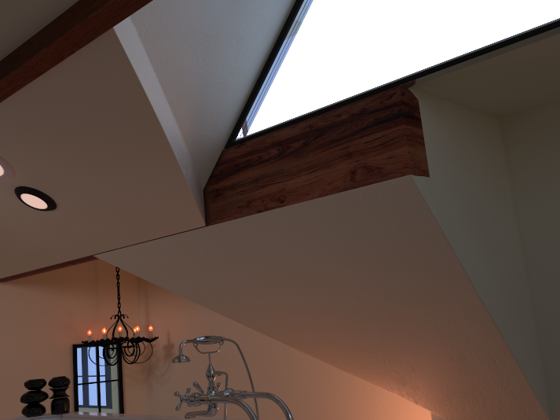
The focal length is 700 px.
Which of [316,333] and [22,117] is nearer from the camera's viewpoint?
[22,117]

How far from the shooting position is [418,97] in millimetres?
2795

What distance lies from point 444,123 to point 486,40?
46 cm

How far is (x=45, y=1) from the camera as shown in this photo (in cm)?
232

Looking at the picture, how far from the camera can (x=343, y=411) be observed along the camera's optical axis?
176 inches

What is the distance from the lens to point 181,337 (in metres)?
5.66

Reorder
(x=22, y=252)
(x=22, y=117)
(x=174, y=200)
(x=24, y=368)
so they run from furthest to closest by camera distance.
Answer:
(x=24, y=368) > (x=22, y=252) > (x=174, y=200) > (x=22, y=117)

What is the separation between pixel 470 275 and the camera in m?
2.77

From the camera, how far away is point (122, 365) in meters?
5.86

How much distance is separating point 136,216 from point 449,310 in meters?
1.64

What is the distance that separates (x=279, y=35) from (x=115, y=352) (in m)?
3.32

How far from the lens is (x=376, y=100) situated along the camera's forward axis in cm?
278

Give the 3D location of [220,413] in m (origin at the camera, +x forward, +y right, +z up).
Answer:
(5.28, -0.45, -1.55)

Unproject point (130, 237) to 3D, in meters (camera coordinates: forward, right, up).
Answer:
(3.80, -0.82, -0.15)

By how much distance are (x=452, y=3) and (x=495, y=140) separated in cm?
79

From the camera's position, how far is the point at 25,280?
542 centimetres

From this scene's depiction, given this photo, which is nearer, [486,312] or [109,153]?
[486,312]

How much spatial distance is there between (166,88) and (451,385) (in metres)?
1.83

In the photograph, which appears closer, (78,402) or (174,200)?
(174,200)

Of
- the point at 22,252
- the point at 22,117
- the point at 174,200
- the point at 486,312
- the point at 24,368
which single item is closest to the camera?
the point at 486,312

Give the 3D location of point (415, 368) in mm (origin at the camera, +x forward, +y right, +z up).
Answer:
(3241, 624, -732)

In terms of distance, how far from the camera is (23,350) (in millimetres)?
5294

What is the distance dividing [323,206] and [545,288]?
1.03 metres
